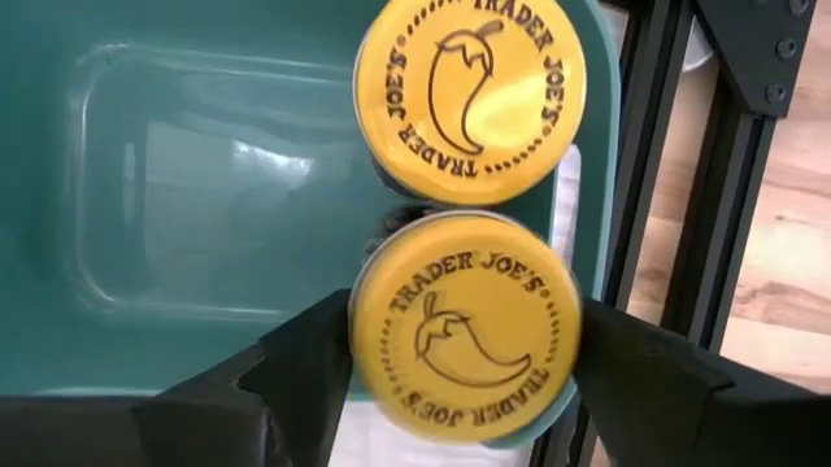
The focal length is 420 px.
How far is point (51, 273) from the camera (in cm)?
16.6
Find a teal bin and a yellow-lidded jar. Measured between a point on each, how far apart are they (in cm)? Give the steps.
Teal bin: pixel (169, 195), depth ≈ 17.7 cm
Yellow-lidded jar: pixel (465, 324), depth ≈ 8.6 cm
Difference across the image ≈ 12.2 cm
Depth difference = 17.7 − 8.6 = 9.1 cm
Distance = √(difference across the image² + depth difference²) = √(12.2² + 9.1²) = 15.2 cm
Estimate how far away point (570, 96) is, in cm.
8.9
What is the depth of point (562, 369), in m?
0.09
